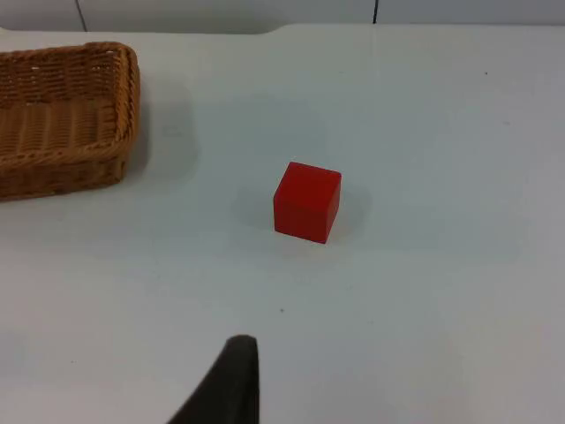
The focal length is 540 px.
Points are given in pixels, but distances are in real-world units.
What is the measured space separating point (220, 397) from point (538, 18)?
789 mm

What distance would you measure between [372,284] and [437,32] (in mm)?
421

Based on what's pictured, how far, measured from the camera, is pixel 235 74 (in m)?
0.67

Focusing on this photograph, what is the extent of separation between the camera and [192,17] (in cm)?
75.3

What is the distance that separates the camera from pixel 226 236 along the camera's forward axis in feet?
1.64

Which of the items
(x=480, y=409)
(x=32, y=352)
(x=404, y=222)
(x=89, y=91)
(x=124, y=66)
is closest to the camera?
(x=480, y=409)

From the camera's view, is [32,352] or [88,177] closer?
[32,352]

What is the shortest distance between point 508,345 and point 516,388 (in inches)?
1.36

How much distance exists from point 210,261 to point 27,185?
192 millimetres

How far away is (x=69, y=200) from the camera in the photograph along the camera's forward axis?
53.2cm

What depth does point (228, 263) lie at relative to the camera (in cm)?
47.8

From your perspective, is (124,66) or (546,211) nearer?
(546,211)

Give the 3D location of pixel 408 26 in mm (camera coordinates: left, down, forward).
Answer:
(-170, -269, 727)

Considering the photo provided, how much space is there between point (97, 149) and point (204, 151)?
0.13 meters

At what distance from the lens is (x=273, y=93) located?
2.100ft

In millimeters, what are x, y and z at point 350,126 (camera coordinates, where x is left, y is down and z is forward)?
(-76, -112, 596)

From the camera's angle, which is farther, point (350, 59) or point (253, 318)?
point (350, 59)

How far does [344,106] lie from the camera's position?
2.034 ft

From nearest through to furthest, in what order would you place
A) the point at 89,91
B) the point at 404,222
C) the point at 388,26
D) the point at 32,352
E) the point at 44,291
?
1. the point at 32,352
2. the point at 44,291
3. the point at 404,222
4. the point at 89,91
5. the point at 388,26

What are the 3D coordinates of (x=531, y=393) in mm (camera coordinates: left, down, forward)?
(-182, 121, 397)

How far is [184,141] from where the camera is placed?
586mm

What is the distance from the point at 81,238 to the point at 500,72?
515 millimetres

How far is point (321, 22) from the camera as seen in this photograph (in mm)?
748
